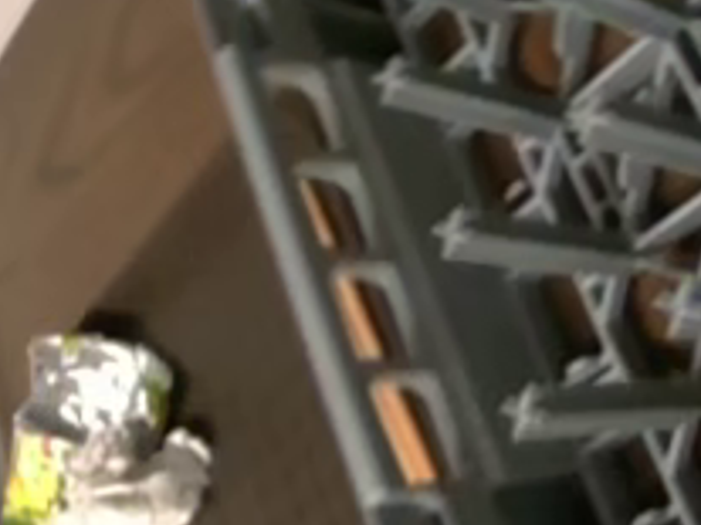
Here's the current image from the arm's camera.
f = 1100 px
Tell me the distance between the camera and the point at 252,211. 0.518 m.
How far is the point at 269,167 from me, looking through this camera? 0.348 m.
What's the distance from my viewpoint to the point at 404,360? 0.332 m.
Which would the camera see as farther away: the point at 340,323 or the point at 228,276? The point at 228,276.
